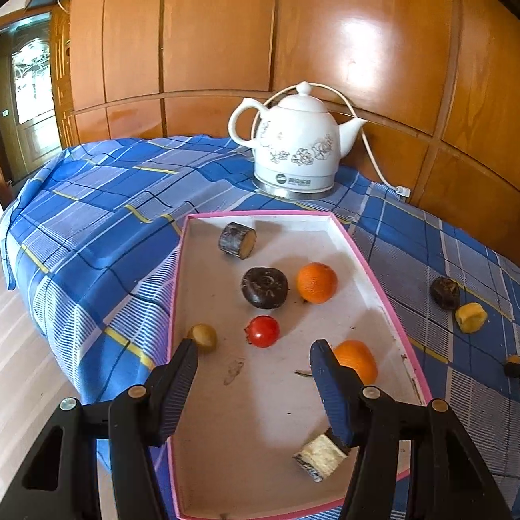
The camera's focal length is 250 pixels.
<question>Lowering the maximum range of a depth filter until one of the white kettle or the tomato near (x=262, y=331) is dropped, which goes first? Format: JSON</question>
<answer>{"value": "the white kettle"}</answer>
<question>If things can only be pushed leftward in the camera's view, which of the white kettle or the small yellowish fruit near (x=202, y=333) should be pushed to widen the gap between them? Format: JSON</question>
<answer>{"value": "the small yellowish fruit"}</answer>
<question>If the small yellowish fruit near (x=202, y=333) and the white kettle swapped places, which way would the white kettle have to move across the image, right or left? Format: JSON</question>
<answer>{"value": "left"}</answer>
